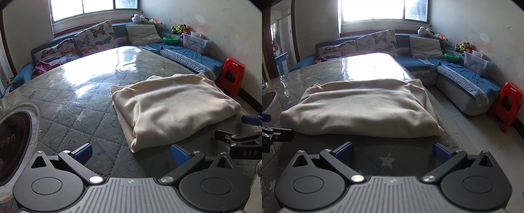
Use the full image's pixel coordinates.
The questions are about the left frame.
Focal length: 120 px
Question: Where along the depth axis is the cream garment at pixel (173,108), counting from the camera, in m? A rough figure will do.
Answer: Its depth is about 0.19 m.

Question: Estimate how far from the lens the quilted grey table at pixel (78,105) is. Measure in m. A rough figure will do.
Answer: That's 0.25 m.

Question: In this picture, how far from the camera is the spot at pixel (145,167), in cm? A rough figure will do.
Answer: It's roughly 14 cm from the lens.

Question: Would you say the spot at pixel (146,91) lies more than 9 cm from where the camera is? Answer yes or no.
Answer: Yes.

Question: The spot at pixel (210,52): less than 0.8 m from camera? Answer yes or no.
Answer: No.

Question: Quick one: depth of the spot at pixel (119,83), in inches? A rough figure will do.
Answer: 12 in, roughly.

